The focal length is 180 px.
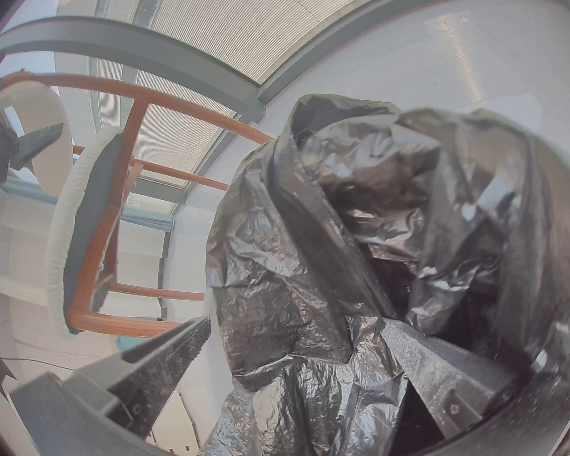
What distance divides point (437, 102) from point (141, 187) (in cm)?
190.6

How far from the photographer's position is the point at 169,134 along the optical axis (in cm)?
91.1

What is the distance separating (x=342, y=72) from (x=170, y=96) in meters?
0.437

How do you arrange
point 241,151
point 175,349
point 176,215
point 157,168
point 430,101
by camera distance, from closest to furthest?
1. point 175,349
2. point 430,101
3. point 157,168
4. point 241,151
5. point 176,215

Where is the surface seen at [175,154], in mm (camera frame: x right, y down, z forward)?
(-769, -516, 1097)

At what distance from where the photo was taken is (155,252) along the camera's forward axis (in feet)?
6.784

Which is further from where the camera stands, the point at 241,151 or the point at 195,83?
the point at 241,151

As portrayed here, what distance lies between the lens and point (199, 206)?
1133mm

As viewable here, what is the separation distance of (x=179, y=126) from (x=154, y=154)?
0.379 metres

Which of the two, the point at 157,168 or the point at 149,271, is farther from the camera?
the point at 149,271

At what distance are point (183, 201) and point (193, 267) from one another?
772 mm

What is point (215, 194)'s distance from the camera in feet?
3.027

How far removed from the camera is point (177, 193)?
4.720ft

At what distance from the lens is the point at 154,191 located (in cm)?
136.5

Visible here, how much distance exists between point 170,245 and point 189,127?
1563 mm

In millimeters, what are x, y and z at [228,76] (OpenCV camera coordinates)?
(-234, -608, 576)

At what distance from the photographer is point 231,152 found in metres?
0.895

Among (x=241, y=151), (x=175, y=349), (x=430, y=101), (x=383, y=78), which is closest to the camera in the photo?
(x=175, y=349)

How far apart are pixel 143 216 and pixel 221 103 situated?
190.9 centimetres

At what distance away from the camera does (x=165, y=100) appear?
0.249 m

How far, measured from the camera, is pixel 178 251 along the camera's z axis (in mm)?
1449

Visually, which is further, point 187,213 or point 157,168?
point 187,213

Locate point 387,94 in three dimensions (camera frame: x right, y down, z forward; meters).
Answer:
(0.206, -0.280, 0.283)
